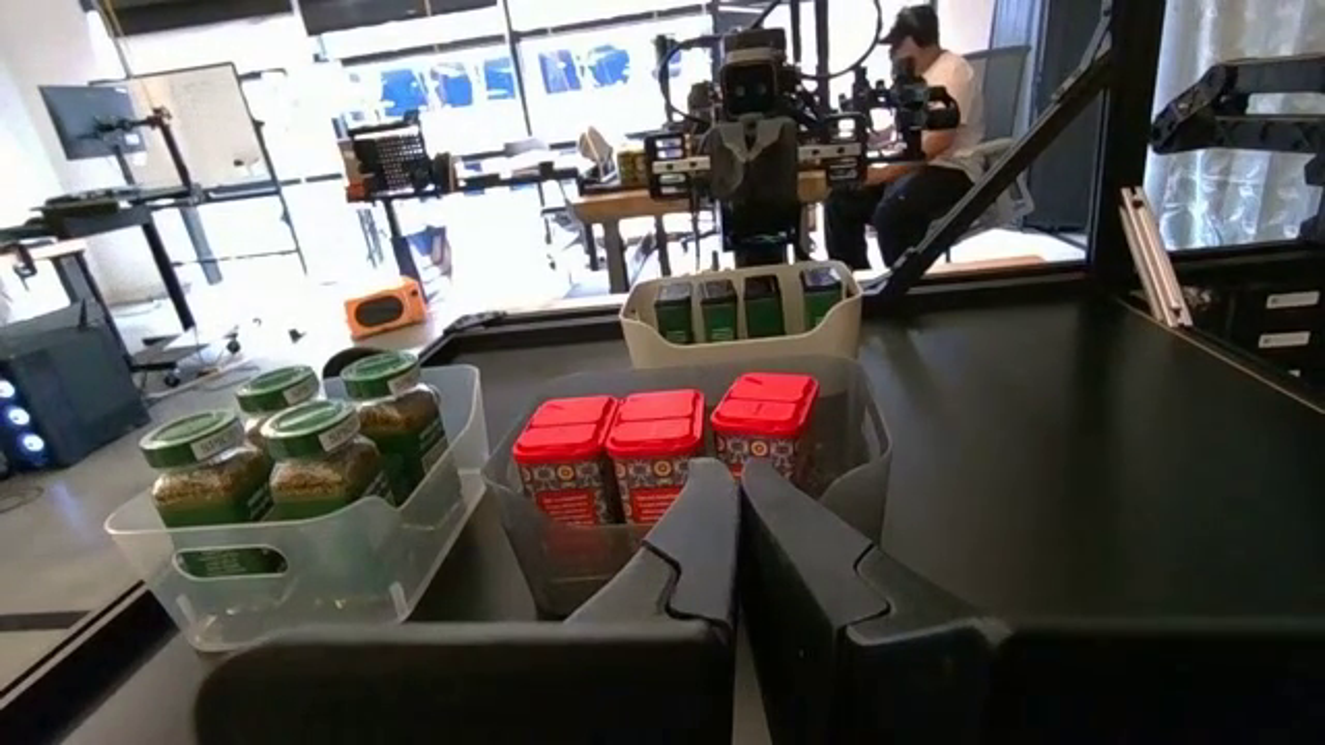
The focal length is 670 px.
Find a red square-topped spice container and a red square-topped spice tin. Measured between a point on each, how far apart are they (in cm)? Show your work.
Red square-topped spice container: at (655, 437), depth ≈ 33.9 cm
Red square-topped spice tin: at (760, 414), depth ≈ 33.6 cm
Offset across the image ≈ 5.4 cm
Depth offset = 33.9 − 33.6 = 0.3 cm
Distance = √(offset across the image² + depth offset²) = √(5.4² + 0.3²) = 5.4 cm
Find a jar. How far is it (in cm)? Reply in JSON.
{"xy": [328, 462], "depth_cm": 33.6}
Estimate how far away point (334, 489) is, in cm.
33.1
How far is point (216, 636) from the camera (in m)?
0.362
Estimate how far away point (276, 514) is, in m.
0.344
